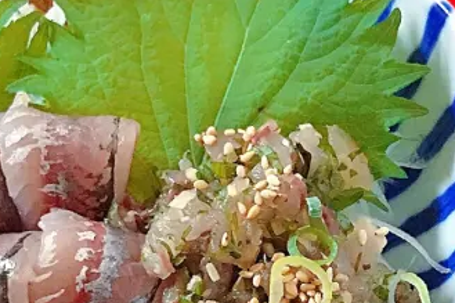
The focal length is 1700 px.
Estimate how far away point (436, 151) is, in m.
0.357
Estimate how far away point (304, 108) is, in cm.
35.0
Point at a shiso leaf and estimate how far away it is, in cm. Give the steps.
Pixel: (219, 44)
Endpoints: (64, 25), (423, 72)
Span in the image = √((423 - 64)² + (72 - 25)²) = 362 px
Actual span ≈ 7.5 cm
Depth = focal length × actual span / span in the image = 1700 × 7.5 / 362 = 35.2 cm
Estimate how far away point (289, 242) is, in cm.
32.2
